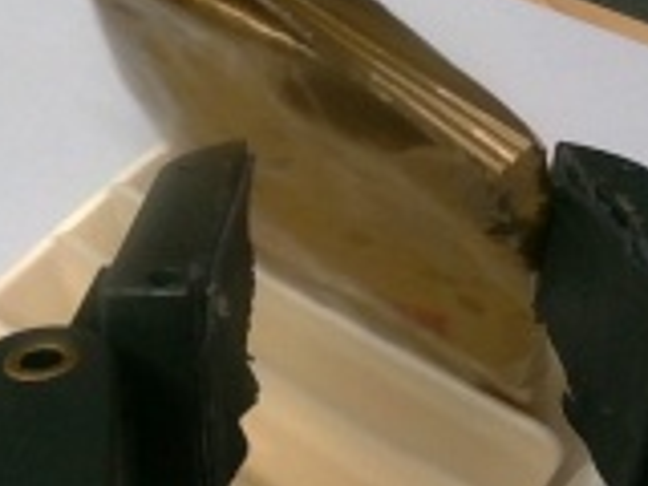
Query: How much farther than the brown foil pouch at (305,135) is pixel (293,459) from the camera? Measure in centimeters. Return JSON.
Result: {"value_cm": 13.8}
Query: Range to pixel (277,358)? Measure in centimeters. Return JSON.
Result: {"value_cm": 25.8}
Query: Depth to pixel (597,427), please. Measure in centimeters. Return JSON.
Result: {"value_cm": 8.9}
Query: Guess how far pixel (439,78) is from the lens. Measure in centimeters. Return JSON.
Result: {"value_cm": 8.6}
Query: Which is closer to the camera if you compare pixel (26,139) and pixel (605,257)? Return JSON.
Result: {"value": "pixel (605,257)"}
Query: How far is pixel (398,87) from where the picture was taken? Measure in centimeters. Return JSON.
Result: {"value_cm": 8.6}
